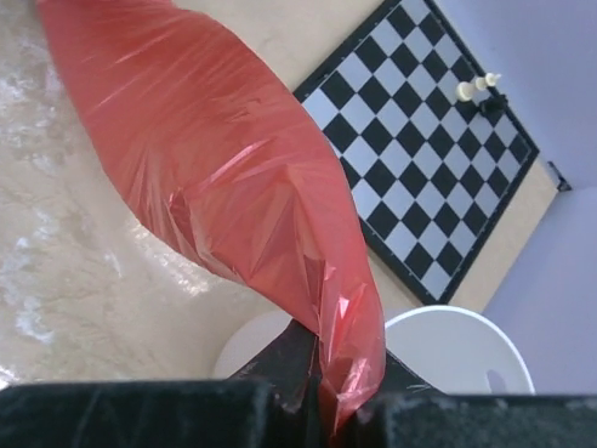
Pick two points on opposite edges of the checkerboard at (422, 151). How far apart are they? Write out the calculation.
Actual span ≈ 31.1 cm
Edges: (343, 44), (485, 238)
Span in pixels = √((485 − 343)² + (238 − 44)²) = 240 px
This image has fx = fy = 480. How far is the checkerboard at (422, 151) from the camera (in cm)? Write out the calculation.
Depth = focal length × actual span ÷ span in pixels = 480 × 31.1 ÷ 240 = 62.2 cm
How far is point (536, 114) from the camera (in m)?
0.741
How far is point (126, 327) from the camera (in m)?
0.442
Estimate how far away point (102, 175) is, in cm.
43.9
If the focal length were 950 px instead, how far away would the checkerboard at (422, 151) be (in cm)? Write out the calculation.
Depth = focal length × actual span ÷ span in pixels = 950 × 31.1 ÷ 240 = 123.1 cm
